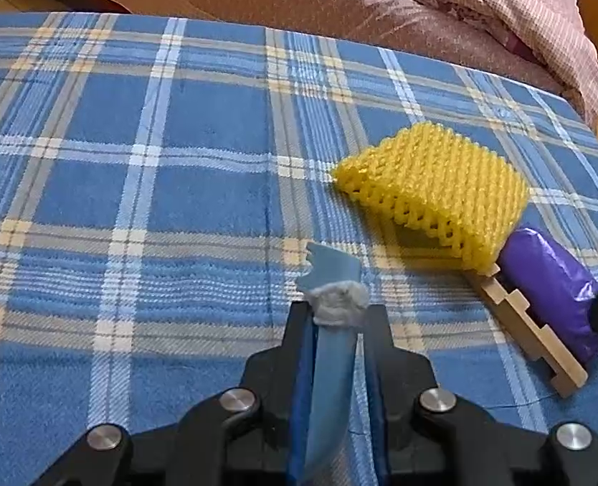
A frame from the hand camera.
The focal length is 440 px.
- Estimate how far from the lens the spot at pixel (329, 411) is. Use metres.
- I'd estimate 0.112 m.
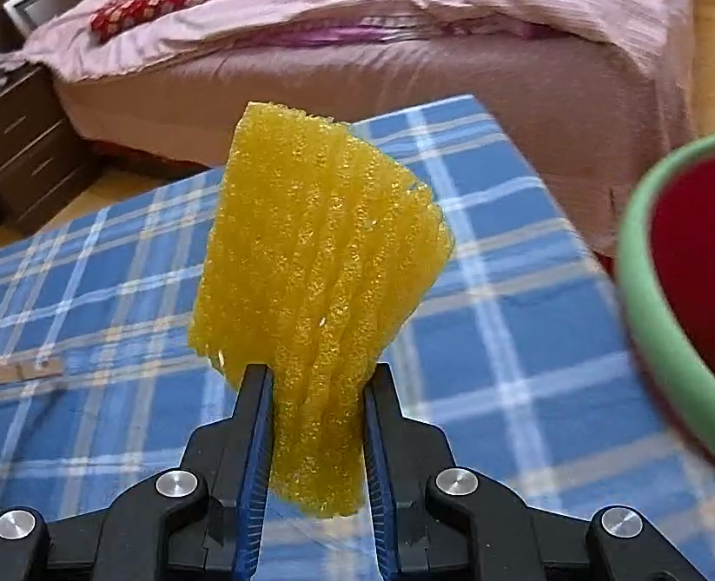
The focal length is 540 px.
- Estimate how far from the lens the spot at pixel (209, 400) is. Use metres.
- I'd estimate 0.281 m.
